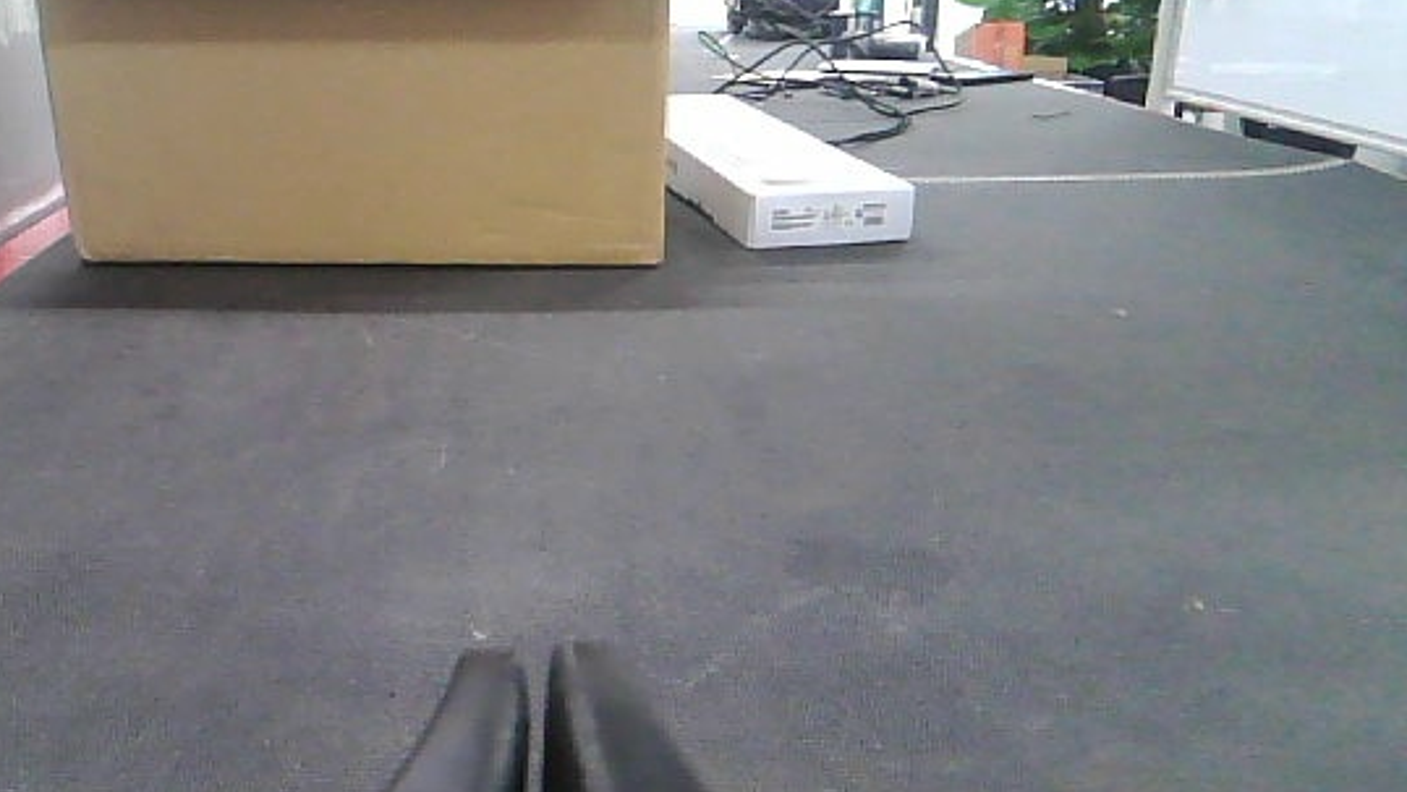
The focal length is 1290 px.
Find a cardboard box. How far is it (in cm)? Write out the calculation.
Pixel: (278, 95)
Edges: (50, 94), (662, 94)
Apparent span = 662 - 50 = 612 px
Physical span ~ 44.6 cm
Depth = focal length * physical span / apparent span = 1290 * 44.6 / 612 = 94.0 cm
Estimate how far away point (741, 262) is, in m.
1.01
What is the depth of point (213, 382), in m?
0.76
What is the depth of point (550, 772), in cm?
11.1
